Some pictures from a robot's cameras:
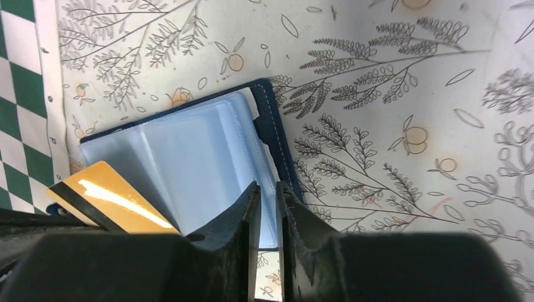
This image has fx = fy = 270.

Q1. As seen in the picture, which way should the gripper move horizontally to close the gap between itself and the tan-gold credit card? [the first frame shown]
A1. left

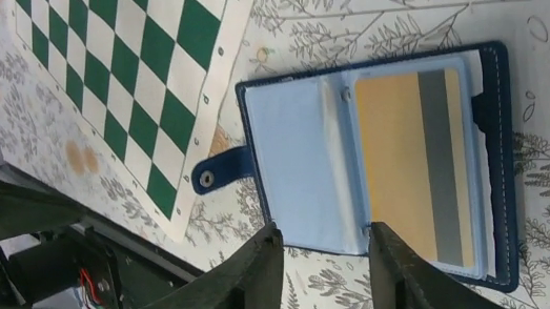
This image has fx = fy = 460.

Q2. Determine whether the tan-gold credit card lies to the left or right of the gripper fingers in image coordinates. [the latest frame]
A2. right

